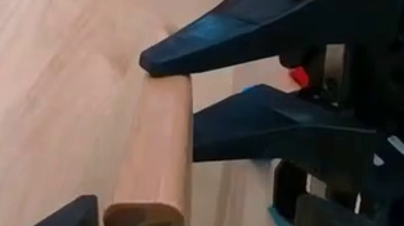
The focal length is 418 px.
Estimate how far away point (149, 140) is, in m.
0.101
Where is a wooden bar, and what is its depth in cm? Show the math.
Pixel: (155, 183)
Opposite edges: (117, 184), (188, 187)
Size in the image = sqrt((188 - 117)**2 + (187 - 184)**2) = 71 px
Actual size ~ 1.5 cm
Distance = focal length * actual size / size in the image = 418 * 1.5 / 71 = 8.8 cm
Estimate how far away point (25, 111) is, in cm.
22.6
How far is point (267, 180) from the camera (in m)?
0.339
